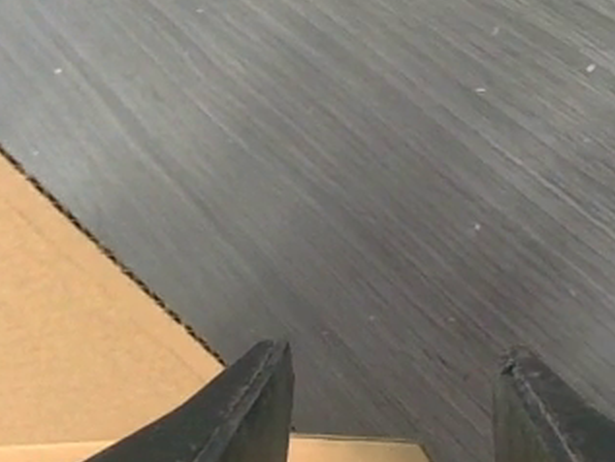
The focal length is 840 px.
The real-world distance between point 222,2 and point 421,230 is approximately 164 mm.
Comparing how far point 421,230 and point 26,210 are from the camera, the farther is point 421,230.
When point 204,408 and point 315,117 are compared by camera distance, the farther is point 315,117.
